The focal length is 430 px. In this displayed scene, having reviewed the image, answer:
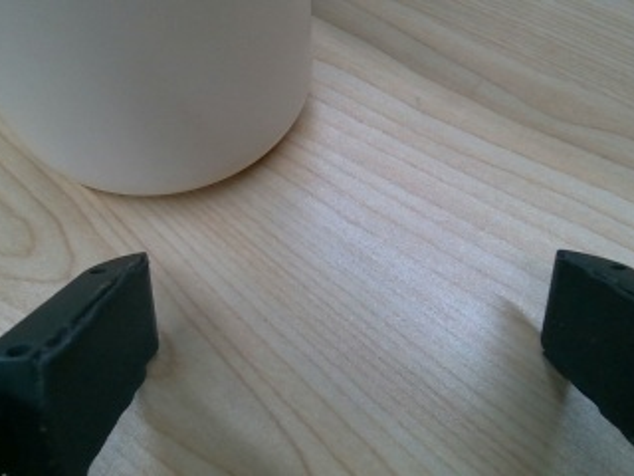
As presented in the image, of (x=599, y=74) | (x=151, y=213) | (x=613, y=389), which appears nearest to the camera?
(x=613, y=389)

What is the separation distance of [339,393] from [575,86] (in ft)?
0.394

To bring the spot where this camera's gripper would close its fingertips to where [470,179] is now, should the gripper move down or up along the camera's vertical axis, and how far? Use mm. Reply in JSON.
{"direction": "up", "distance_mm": 23}

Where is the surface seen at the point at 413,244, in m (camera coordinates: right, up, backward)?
(0.024, -0.002, -0.110)

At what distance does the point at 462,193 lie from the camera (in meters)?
0.117

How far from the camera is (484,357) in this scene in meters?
0.097

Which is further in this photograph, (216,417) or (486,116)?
(486,116)

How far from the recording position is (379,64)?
0.141 m

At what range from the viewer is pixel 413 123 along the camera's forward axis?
5.06 inches

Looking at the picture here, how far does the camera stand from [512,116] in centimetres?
13.0

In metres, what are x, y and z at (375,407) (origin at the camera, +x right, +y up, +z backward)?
(0.012, -0.036, -0.092)

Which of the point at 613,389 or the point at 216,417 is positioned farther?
the point at 216,417

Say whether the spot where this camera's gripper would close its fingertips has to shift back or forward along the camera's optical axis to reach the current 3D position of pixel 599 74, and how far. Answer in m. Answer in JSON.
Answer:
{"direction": "forward", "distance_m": 0.026}

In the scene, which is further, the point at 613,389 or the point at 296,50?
the point at 296,50

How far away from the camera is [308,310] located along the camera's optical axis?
0.101 meters

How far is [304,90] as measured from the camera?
0.109m

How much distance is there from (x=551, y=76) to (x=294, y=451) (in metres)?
0.134

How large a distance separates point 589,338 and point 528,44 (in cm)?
11.2

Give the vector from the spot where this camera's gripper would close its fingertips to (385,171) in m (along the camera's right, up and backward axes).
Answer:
(0.012, 0.025, -0.008)

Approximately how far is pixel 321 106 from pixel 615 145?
86 millimetres

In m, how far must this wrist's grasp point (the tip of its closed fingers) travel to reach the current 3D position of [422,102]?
0.058

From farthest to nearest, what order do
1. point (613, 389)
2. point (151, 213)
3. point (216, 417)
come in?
point (151, 213) > point (216, 417) > point (613, 389)

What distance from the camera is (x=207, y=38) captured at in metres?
0.077

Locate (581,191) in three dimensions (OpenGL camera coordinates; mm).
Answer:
(72, 13, -118)

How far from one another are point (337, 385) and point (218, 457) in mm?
28

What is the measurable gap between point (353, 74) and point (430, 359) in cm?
9.1

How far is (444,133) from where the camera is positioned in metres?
0.127
